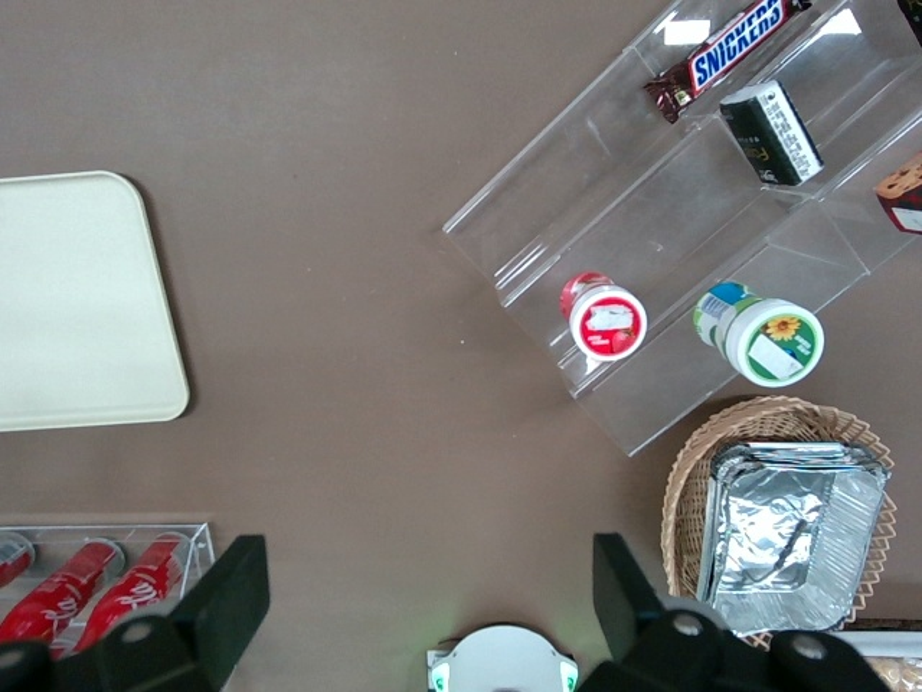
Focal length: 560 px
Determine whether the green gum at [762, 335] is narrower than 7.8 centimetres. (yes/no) yes
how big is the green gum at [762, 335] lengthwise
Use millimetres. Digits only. 91
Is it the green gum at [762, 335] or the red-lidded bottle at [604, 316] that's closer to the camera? green gum
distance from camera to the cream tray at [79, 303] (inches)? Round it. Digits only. 23
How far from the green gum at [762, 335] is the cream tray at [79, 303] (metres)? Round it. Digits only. 0.64
